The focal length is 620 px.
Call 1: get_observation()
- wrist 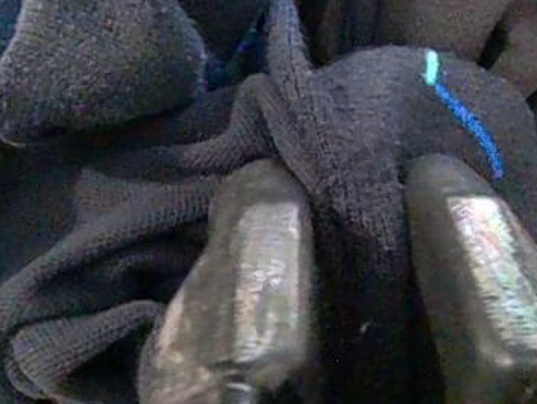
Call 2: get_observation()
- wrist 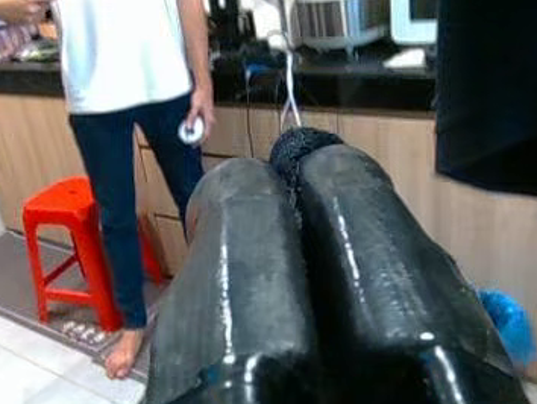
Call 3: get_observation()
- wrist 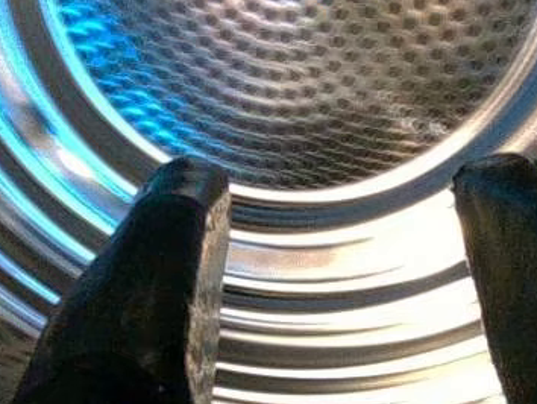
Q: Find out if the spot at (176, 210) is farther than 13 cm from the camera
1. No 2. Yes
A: 1
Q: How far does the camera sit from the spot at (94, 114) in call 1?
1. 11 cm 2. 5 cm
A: 1
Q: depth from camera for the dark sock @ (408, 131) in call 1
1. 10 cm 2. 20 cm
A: 1
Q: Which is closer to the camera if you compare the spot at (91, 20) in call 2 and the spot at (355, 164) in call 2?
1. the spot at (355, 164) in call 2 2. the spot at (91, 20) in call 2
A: 1
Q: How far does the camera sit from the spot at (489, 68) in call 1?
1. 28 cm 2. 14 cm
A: 2
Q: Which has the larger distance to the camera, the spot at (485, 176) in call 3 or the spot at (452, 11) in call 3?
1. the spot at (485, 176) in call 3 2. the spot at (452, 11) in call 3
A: 2
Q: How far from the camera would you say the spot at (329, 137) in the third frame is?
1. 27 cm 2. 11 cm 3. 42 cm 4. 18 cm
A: 3
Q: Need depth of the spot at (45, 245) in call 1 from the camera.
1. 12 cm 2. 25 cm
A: 1
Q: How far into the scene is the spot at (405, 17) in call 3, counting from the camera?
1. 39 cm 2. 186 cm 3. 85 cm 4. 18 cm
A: 1
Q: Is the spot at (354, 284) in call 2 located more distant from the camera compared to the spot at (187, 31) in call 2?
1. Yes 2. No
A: 2
